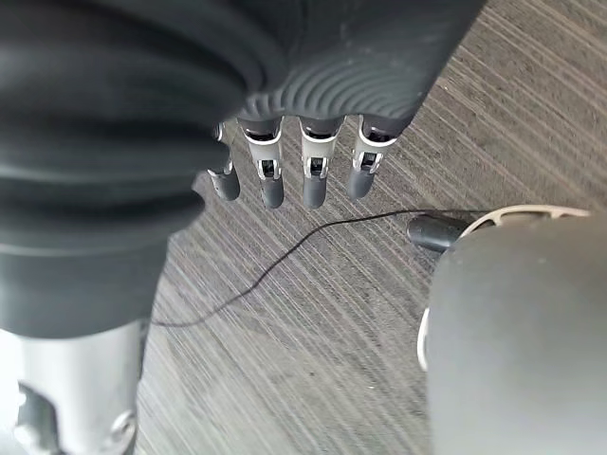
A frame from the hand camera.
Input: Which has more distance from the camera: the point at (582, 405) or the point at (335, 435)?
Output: The point at (335, 435) is deeper.
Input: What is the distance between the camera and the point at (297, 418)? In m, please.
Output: Somewhere near 0.79 meters.
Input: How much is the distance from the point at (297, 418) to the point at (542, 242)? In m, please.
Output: approx 0.80 meters
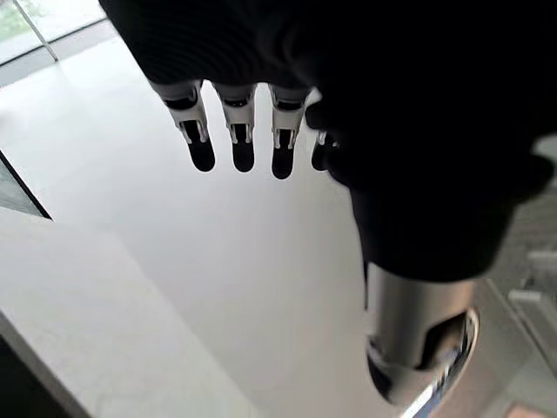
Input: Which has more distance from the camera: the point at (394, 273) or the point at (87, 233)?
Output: The point at (87, 233) is deeper.
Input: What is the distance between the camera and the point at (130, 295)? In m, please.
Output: Somewhere near 0.69 meters.
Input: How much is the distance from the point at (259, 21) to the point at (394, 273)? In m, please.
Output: approx 0.07 meters
